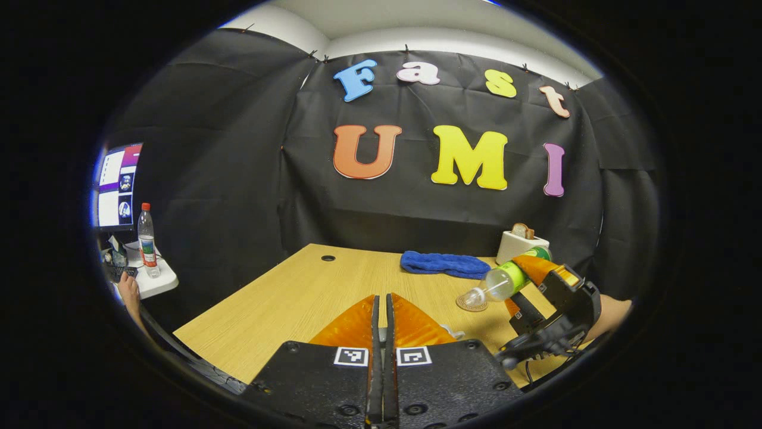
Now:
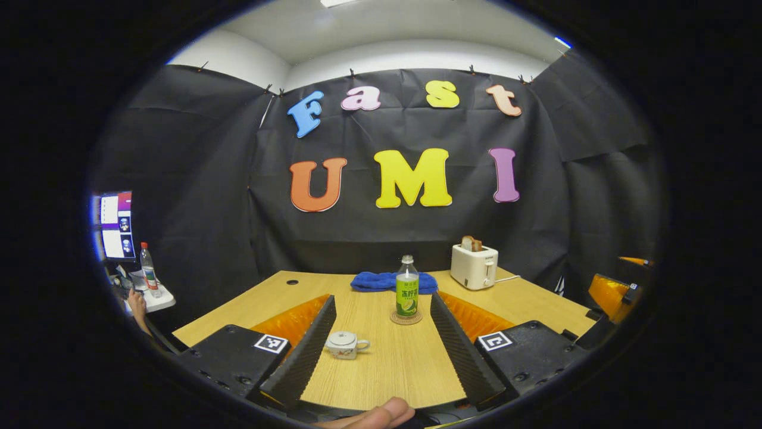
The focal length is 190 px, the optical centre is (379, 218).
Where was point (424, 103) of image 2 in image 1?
[483, 88]
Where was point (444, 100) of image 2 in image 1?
[503, 89]
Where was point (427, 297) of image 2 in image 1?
[483, 282]
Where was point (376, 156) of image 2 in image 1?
[435, 129]
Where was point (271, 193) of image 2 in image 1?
[309, 156]
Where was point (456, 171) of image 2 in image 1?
[513, 158]
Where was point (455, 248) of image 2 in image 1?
[506, 234]
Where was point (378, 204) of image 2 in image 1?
[434, 178]
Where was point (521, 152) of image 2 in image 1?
[569, 152]
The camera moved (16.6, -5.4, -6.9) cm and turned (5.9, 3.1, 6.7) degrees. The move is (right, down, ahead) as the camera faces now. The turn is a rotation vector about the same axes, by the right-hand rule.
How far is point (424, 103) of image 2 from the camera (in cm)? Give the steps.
Match in image 1: (483, 88)
Lens distortion: too large to triangulate
Depth by eye ≈ 79.3 cm
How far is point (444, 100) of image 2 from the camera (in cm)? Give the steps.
Match in image 1: (503, 89)
Lens distortion: too large to triangulate
Depth by eye ≈ 77.2 cm
